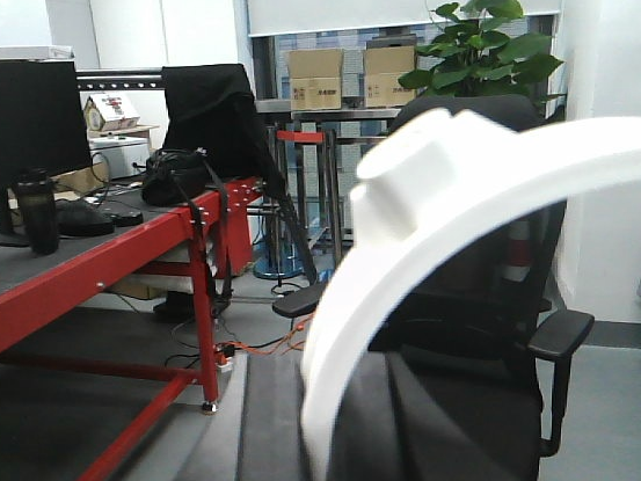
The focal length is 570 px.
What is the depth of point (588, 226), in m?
2.212
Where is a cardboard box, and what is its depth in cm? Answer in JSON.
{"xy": [314, 70], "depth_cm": 285.3}
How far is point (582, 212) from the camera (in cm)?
221.1
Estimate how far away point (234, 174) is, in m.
2.295
